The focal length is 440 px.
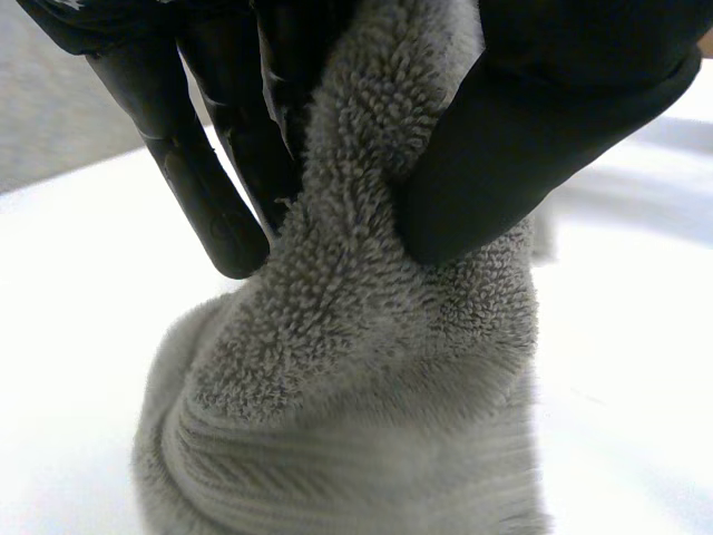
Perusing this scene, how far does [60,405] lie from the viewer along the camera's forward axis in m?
0.34

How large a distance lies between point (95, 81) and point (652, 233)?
2.295 ft

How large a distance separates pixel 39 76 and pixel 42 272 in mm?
276

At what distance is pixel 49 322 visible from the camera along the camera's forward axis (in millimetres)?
411

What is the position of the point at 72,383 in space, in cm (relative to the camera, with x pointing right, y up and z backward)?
(-23.6, -9.4, -35.9)

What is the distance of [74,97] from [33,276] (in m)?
0.27

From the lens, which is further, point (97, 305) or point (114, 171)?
point (114, 171)

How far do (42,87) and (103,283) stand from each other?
0.31 meters

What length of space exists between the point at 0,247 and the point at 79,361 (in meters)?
0.23

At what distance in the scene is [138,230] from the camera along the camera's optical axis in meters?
0.51

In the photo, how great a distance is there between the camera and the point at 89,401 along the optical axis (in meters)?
0.35

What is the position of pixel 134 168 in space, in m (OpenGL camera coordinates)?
(-0.316, 0.145, -0.615)

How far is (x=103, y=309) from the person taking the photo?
422 millimetres

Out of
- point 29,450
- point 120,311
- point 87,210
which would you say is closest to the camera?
point 29,450

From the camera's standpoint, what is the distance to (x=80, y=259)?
18.87 inches

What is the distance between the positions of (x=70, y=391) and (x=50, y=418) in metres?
0.02

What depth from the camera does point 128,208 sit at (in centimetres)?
54.4

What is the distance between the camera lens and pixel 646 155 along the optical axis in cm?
51.7

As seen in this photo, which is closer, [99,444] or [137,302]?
[99,444]

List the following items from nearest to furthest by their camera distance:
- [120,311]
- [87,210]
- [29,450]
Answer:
[29,450], [120,311], [87,210]

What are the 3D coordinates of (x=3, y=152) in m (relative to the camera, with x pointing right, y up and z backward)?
(-0.462, 0.156, -0.566)

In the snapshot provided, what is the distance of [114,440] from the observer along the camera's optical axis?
1.053 ft

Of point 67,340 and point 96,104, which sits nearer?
point 67,340
